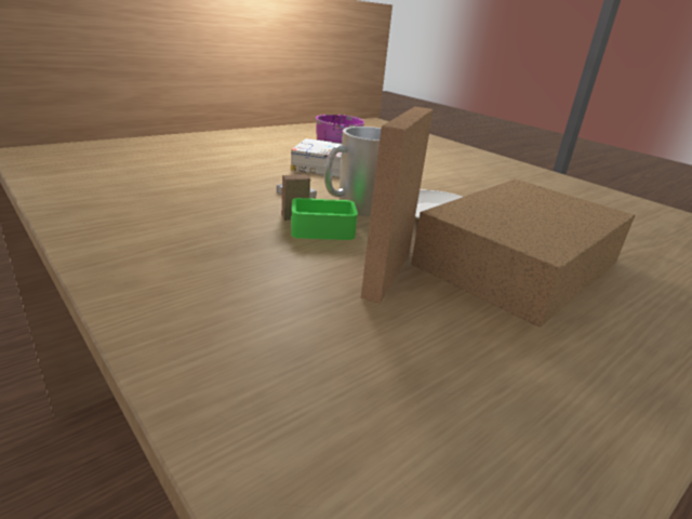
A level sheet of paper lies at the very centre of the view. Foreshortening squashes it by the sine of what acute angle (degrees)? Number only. 28
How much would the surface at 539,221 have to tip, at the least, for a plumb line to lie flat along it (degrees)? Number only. 90
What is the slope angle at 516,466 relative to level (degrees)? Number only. 0
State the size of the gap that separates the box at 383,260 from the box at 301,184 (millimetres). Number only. 135
